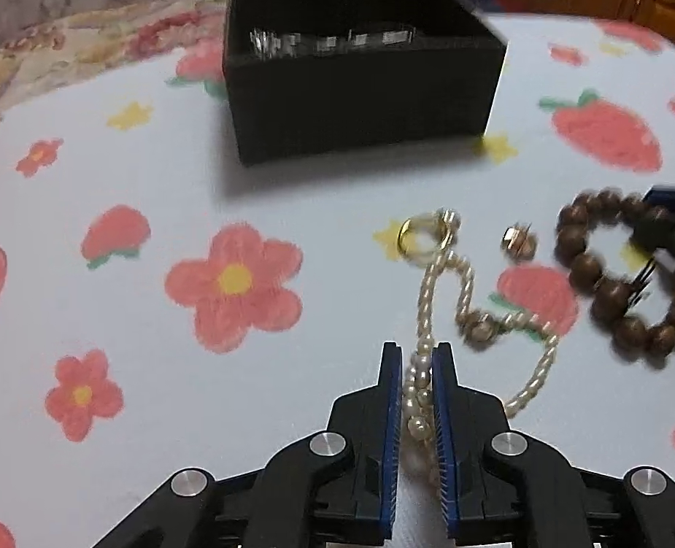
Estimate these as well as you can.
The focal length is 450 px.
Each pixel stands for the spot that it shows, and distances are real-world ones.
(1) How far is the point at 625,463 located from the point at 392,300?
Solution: 0.10 m
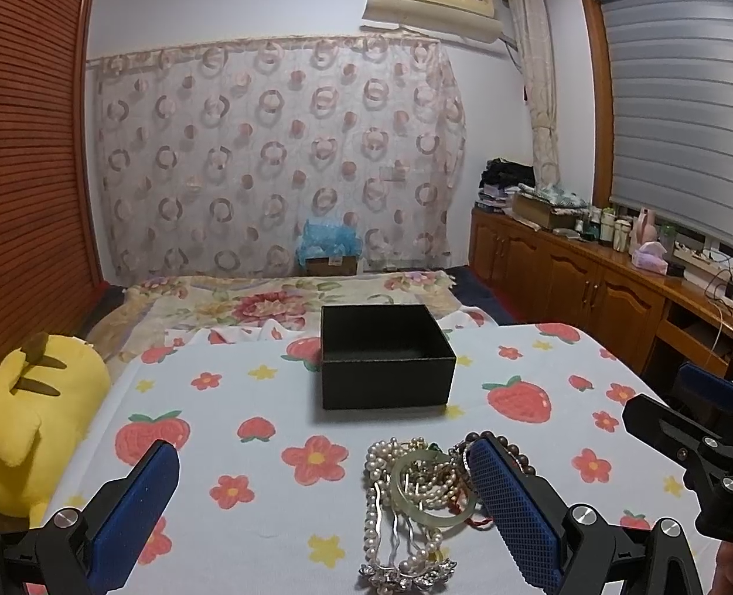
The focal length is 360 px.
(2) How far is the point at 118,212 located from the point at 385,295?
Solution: 1.74 m
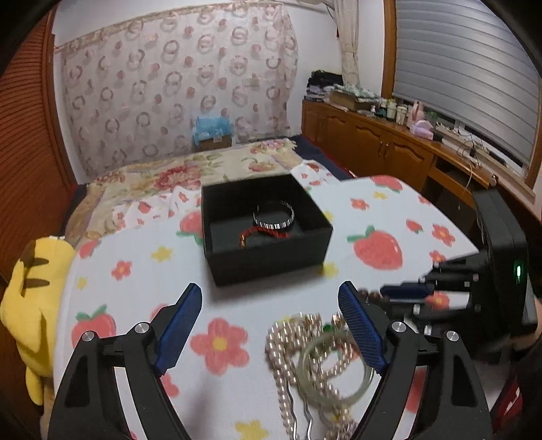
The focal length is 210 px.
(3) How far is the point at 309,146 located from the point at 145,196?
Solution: 1.04 m
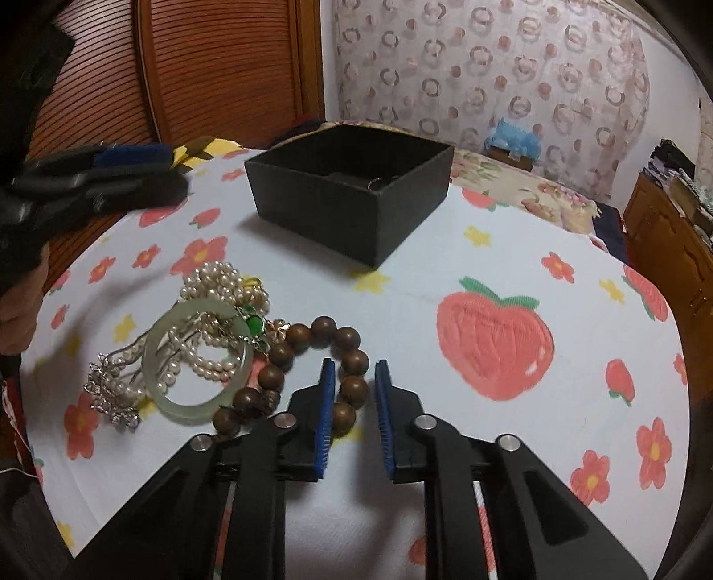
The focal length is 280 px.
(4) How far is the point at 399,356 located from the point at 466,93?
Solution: 2.02 m
